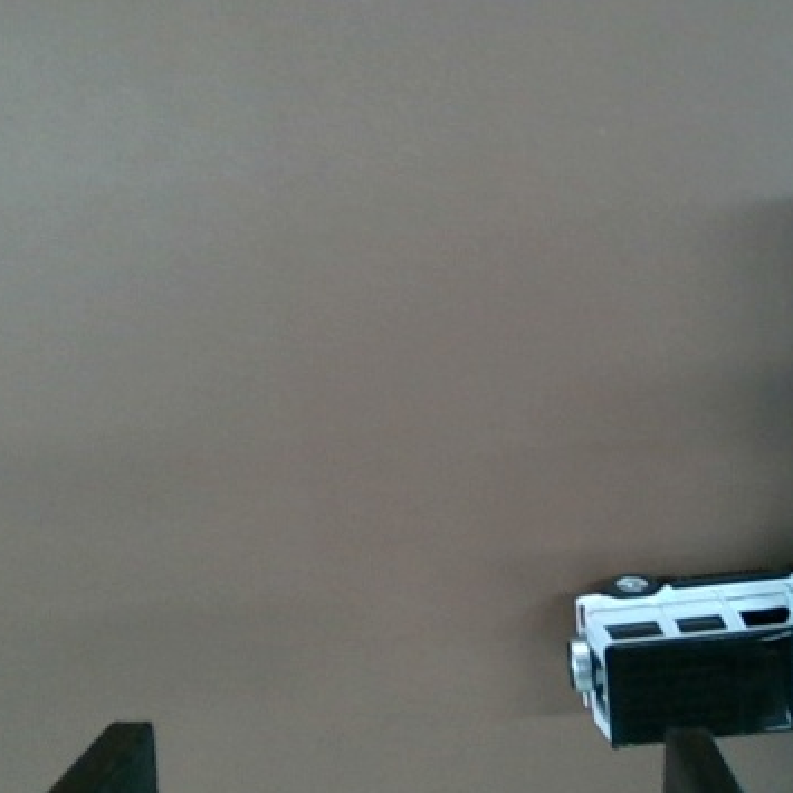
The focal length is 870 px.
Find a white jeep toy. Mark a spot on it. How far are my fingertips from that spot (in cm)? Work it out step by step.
Where the fingertips would meet: at (417, 744), depth: about 16.4 cm
White jeep toy: at (733, 651), depth: about 31.5 cm
Forward = object depth - fingertip depth = 31.5 - 16.4 = 15.1 cm
Right of the fingertips: about 10.6 cm
Down from the fingertips: about 2.1 cm
Total distance = sqrt(forward^2 + right^2 + down^2) = sqrt(15.1^2 + 10.6^2 + 2.1^2) = 18.6 cm
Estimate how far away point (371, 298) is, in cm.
33.7
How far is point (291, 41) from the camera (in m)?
0.318
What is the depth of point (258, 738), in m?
0.375
